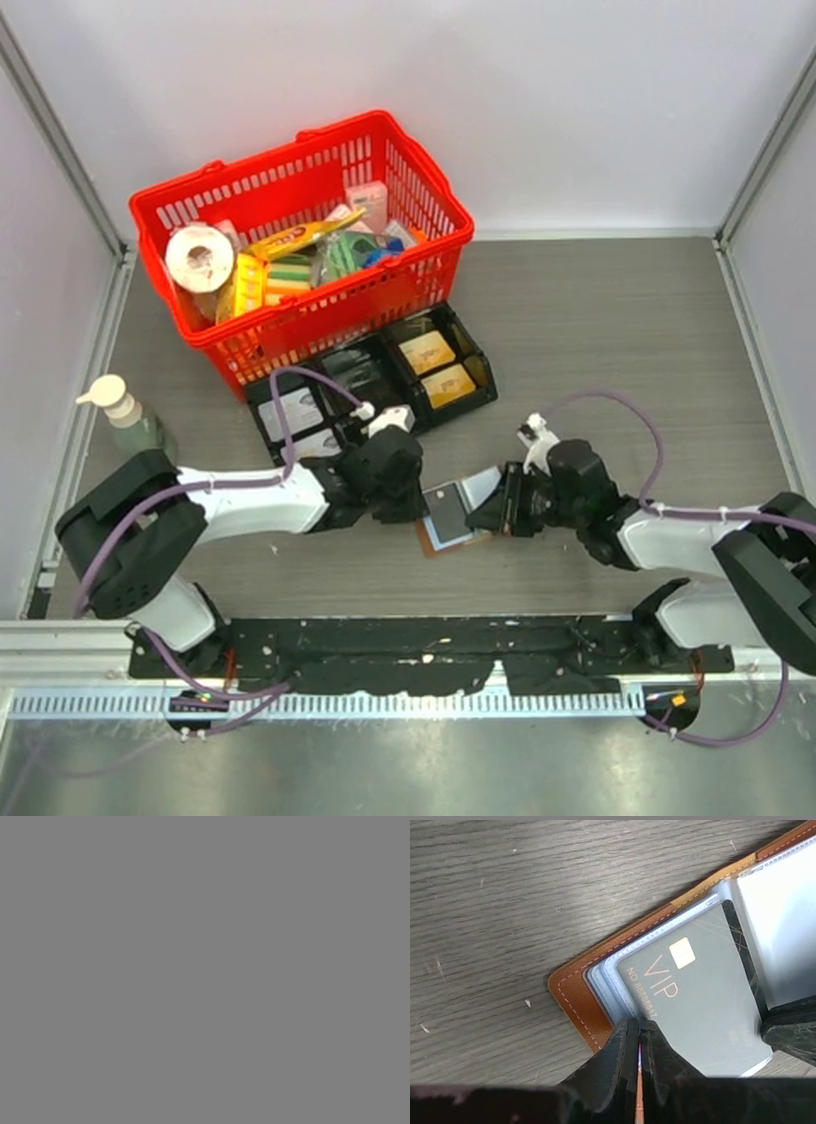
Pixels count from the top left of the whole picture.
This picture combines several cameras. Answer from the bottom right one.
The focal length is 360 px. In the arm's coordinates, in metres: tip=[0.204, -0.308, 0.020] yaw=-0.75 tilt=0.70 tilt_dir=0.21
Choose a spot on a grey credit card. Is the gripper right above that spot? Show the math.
Grey credit card: pixel (696, 990)
Spot straight below the gripper: (628, 1019)
Error right in the picture ≈ 0.027 m
Error up in the picture ≈ 0.013 m
Picture right, in the arm's axes = (cos(yaw), sin(yaw)) = (cos(-0.75), sin(-0.75)) = (0.732, -0.682)
Picture up, in the arm's axes = (-sin(yaw), cos(yaw)) = (0.682, 0.732)
Move = error right * picture right + error up * picture up = 0.027 * (0.732, -0.682) + 0.013 * (0.682, 0.732) = (0.029, -0.009) m
Target = tip + move = (0.204, -0.308) + (0.029, -0.009) = (0.233, -0.317) m
Length of the move = sqrt(0.029^2 + (-0.009)^2) = 0.030 m
Lined up (within 0.02 m)? 0.030 >= 0.02, so no
